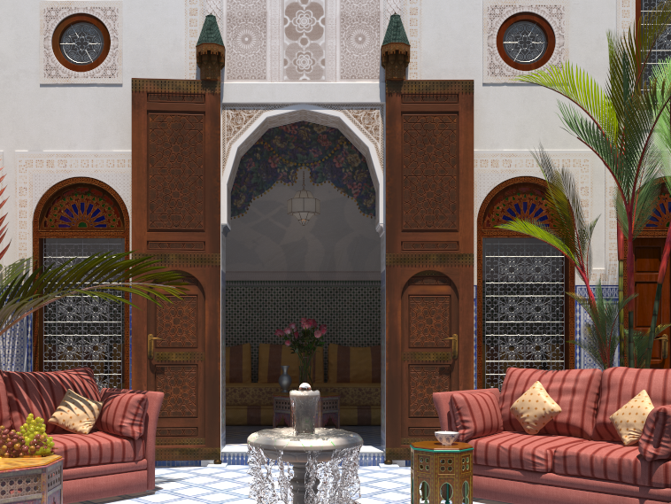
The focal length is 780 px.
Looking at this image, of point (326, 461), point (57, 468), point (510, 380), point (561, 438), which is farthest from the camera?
point (510, 380)

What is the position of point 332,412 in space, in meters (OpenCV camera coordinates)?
(-0.02, 1.23, 5.89)

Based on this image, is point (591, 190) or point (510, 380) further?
point (591, 190)

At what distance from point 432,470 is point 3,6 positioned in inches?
162

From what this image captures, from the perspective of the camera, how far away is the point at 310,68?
17.4ft

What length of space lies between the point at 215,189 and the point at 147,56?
101 cm

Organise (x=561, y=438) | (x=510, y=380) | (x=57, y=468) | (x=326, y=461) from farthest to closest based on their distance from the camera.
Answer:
(x=510, y=380), (x=561, y=438), (x=57, y=468), (x=326, y=461)

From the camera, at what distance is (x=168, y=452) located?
488 centimetres

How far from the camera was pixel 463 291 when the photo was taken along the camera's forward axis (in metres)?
5.10

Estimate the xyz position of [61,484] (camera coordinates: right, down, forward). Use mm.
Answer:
(-1180, 994, 3203)

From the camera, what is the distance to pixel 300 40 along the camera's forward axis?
17.5ft

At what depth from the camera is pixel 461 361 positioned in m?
5.05

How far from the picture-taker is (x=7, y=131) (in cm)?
518

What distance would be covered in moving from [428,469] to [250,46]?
3101mm

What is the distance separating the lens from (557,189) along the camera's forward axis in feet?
14.6

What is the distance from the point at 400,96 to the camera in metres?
5.24

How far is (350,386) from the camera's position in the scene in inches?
263

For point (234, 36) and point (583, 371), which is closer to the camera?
point (583, 371)

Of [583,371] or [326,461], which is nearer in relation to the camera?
[326,461]

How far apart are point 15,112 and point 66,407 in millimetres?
2222

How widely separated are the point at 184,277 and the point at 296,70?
1557mm

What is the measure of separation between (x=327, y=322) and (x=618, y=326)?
10.5 feet

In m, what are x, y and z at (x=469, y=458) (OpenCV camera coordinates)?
(0.64, 0.97, 3.61)
